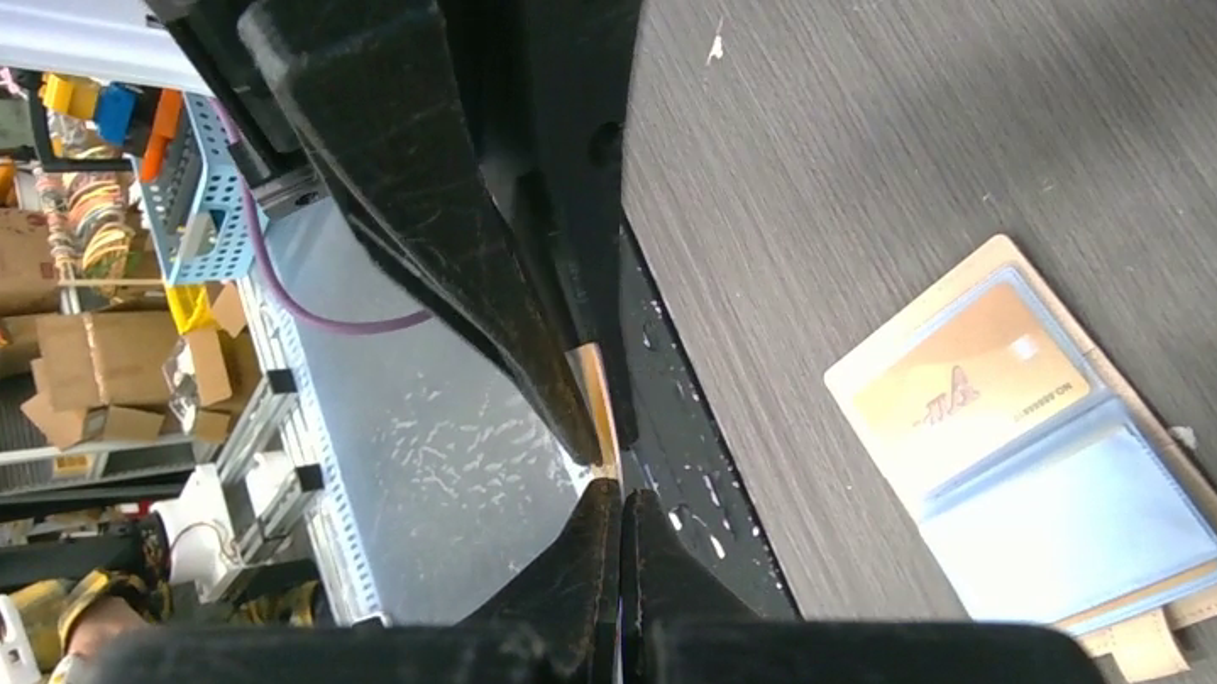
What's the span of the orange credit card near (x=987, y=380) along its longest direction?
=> roughly 89 mm
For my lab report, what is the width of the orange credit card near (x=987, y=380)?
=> roughly 55 mm
